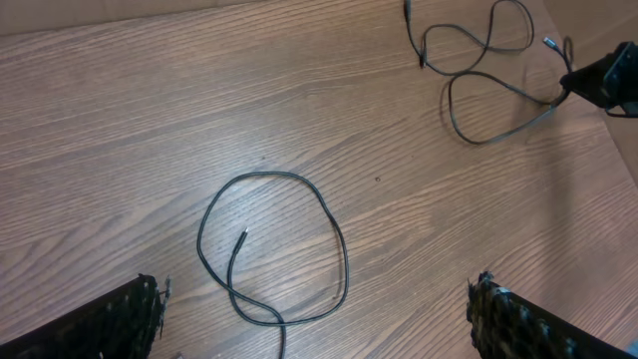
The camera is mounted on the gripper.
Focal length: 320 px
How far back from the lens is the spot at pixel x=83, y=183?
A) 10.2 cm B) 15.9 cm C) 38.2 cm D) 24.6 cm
C) 38.2 cm

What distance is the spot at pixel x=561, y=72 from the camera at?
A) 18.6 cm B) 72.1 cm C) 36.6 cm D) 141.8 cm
B) 72.1 cm

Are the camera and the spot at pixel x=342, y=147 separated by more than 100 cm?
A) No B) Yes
A) No

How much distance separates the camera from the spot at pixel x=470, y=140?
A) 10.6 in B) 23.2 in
B) 23.2 in

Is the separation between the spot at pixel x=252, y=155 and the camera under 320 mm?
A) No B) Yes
A) No

